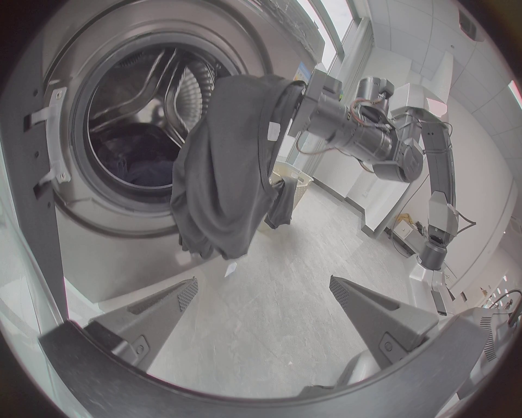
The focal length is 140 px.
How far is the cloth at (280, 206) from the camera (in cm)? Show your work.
Real span ≈ 26.1 cm
Endpoints: (275, 228), (288, 177)
Apparent span = √((288 − 275)² + (228 − 177)²) = 53 px
Distance from the camera = focal length × real span ÷ apparent span = 140 × 26.1 ÷ 53 = 68.9 cm
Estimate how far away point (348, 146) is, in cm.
16.0
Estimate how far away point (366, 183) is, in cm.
204.6
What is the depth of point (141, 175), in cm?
29.0
